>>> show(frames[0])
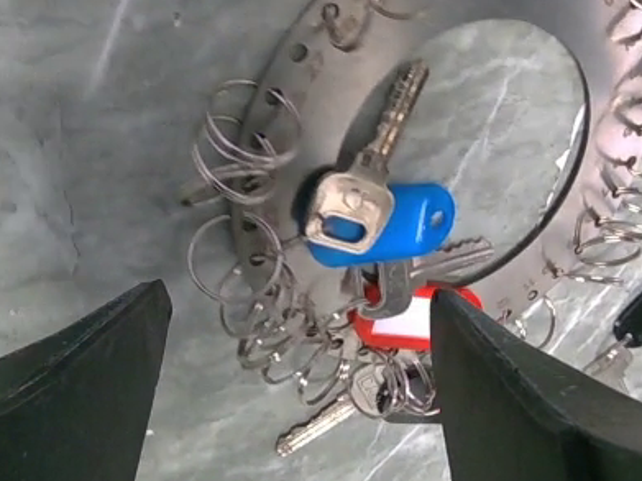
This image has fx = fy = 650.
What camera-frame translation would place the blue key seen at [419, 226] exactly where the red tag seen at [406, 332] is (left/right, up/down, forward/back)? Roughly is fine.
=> Left: 0 centimetres, down: 3 centimetres, forward: 2 centimetres
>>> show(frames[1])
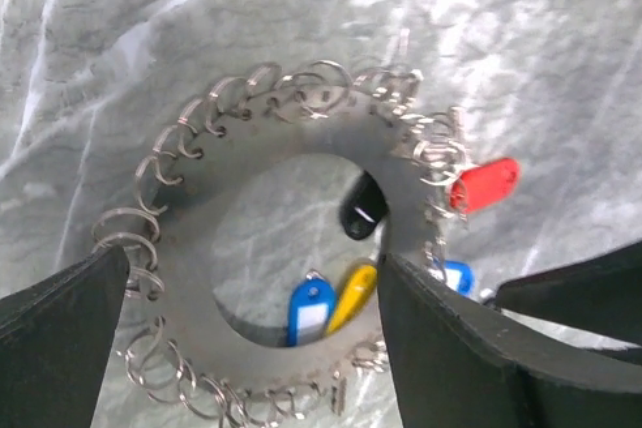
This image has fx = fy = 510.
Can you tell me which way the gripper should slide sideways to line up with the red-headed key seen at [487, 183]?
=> Right
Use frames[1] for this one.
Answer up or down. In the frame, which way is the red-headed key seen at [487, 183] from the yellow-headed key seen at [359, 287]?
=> Up
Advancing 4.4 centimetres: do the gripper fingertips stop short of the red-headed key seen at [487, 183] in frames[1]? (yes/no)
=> Yes
